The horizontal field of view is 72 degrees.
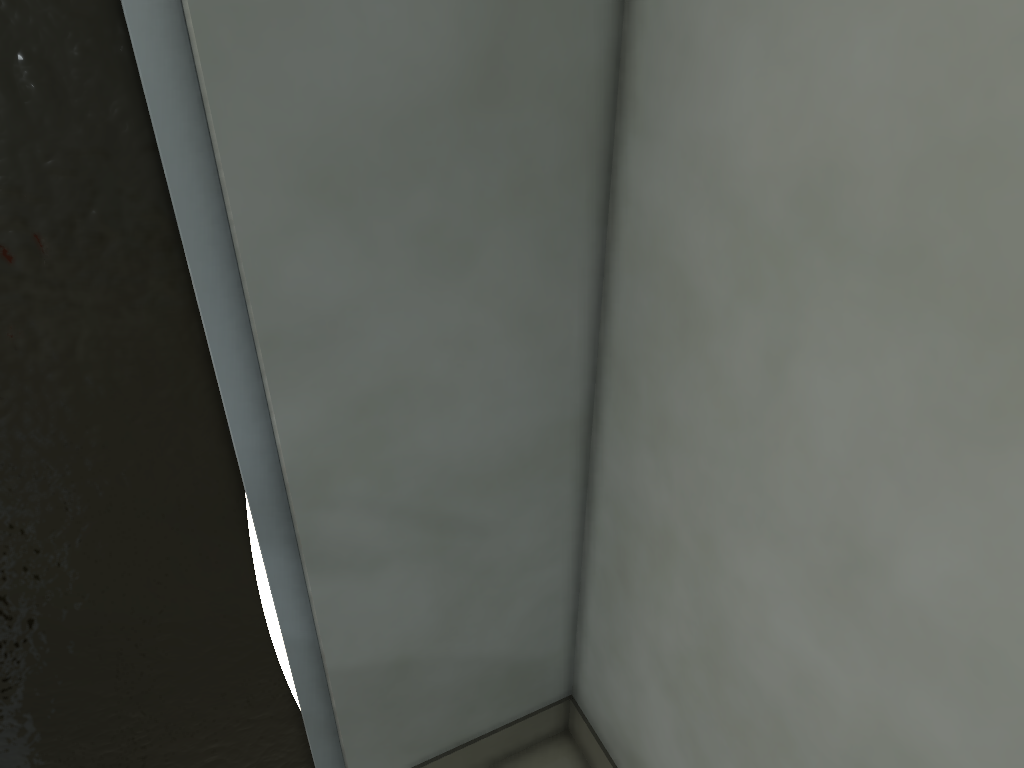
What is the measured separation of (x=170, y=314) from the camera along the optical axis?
791 mm

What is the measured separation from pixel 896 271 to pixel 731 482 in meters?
0.319

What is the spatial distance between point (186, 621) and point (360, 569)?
0.259m

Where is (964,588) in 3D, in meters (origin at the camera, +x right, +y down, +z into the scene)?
(0.357, 0.161, 0.560)

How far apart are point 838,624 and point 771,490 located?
14.1 centimetres

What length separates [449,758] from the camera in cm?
130.6

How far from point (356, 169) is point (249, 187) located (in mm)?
107

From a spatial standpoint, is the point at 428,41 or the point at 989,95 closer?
the point at 989,95

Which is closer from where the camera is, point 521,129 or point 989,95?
point 989,95

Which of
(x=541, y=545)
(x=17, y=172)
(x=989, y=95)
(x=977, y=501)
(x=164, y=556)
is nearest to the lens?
(x=989, y=95)

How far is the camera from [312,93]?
2.209 ft

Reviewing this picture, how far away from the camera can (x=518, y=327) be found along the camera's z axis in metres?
0.914

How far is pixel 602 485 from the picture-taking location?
1078 mm

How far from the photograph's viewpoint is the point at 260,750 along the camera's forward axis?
3.931 ft

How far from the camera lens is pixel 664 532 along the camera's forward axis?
94.7 cm

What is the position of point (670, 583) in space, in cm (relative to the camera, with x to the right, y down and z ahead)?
(21.5, 27.1, 96.4)

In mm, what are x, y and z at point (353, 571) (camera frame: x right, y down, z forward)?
(-221, 261, 989)

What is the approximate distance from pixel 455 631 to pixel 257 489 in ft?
1.381

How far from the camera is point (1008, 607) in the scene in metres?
0.530

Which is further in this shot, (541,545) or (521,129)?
(541,545)

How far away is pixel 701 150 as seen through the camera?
714mm

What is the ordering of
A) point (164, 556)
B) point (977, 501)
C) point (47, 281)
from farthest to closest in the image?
1. point (164, 556)
2. point (47, 281)
3. point (977, 501)

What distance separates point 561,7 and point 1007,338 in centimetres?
52.8
